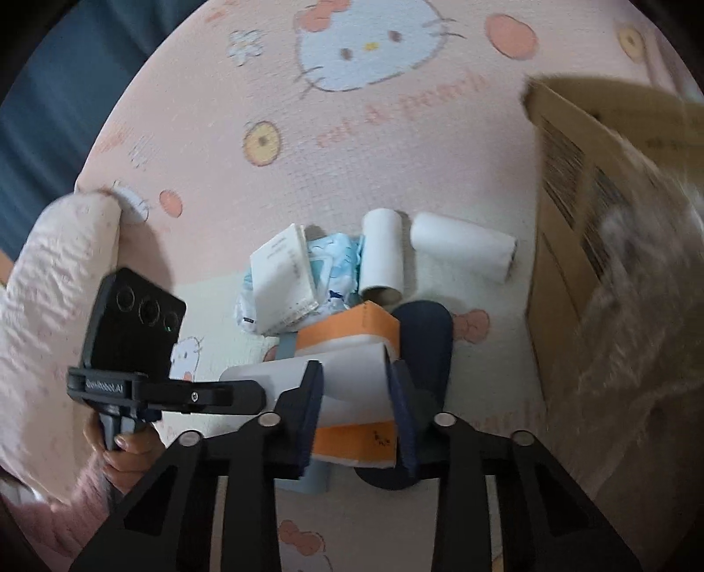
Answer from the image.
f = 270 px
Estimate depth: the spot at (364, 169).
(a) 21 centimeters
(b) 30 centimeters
(b) 30 centimeters
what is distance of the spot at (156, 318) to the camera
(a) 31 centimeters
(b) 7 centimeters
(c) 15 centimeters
(c) 15 centimeters
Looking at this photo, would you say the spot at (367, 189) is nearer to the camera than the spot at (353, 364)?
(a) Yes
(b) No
(b) No
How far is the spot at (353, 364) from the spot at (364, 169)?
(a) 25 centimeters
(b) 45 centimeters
(a) 25 centimeters
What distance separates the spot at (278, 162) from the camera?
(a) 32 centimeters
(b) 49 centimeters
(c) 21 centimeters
(a) 32 centimeters
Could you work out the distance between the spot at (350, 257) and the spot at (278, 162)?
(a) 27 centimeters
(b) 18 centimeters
(b) 18 centimeters
